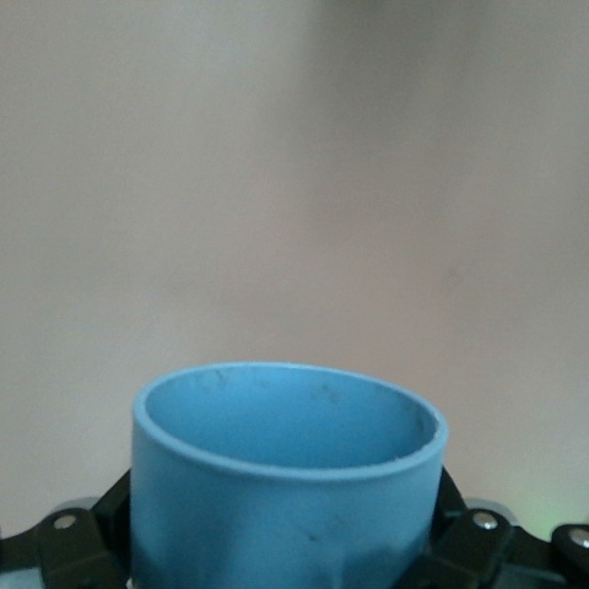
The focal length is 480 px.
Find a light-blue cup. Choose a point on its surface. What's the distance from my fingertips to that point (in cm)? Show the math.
Where the fingertips would meet: pixel (290, 479), depth ≈ 16.4 cm
Light-blue cup: pixel (282, 475), depth ≈ 8.8 cm
Ahead = object depth - fingertip depth = 8.8 - 16.4 = -7.6 cm
Right of the fingertips ≈ 0.3 cm
Down from the fingertips ≈ -3.0 cm
Straight-line distance = √(ahead² + right² + down²) = √((-7.6)² + 0.3² + (-3.0)²) = 8.2 cm
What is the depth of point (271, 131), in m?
0.426
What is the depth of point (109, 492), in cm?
12.3
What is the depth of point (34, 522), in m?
0.473
